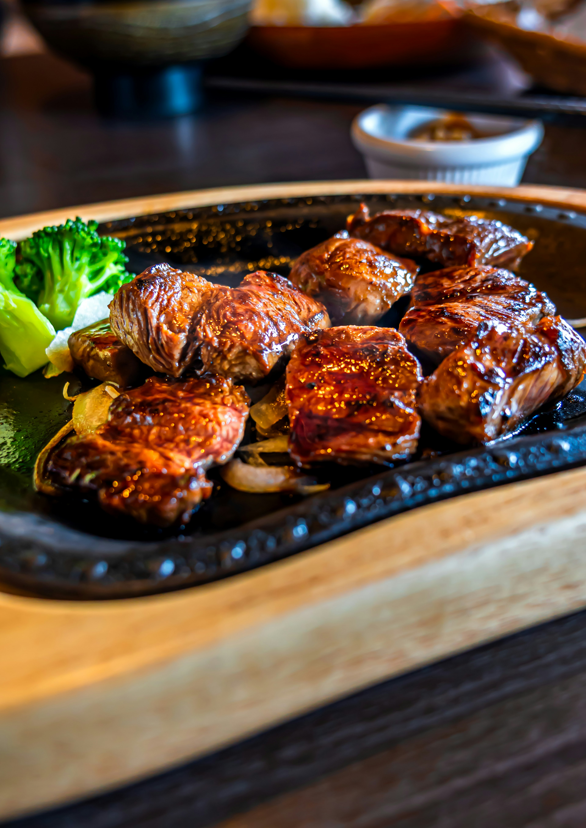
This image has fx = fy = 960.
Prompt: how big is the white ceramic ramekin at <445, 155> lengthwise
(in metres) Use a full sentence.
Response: The object referred to as the white ceramic ramekin at <445, 155> is roughly 0.076 metres long.

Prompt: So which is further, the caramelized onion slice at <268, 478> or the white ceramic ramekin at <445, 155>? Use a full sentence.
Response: Of the two, the caramelized onion slice at <268, 478> and the white ceramic ramekin at <445, 155>, the farther is the white ceramic ramekin.

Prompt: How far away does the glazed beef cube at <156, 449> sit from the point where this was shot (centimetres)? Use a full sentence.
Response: The camera sees the glazed beef cube at <156, 449> at a depth of 22.0 centimetres.

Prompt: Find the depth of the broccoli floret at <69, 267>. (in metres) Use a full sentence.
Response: In camera coordinates, the broccoli floret at <69, 267> has a depth of 0.287 metres.

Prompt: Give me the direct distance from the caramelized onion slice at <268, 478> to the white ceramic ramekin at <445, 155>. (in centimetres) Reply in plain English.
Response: Straight-line distance, the caramelized onion slice at <268, 478> to the white ceramic ramekin at <445, 155>: 22.1 centimetres.

